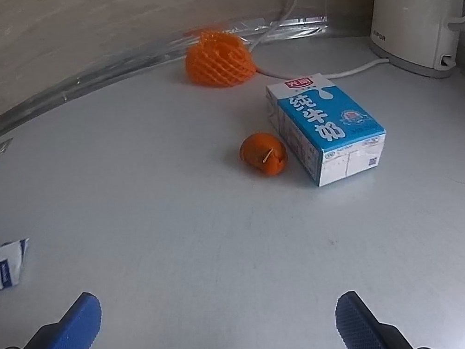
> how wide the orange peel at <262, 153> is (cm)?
~4.0 centimeters
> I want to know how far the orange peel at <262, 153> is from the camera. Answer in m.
~0.228 meters
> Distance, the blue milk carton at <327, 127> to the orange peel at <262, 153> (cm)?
~5.8 centimeters
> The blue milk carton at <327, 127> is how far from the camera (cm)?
~20.2 centimeters
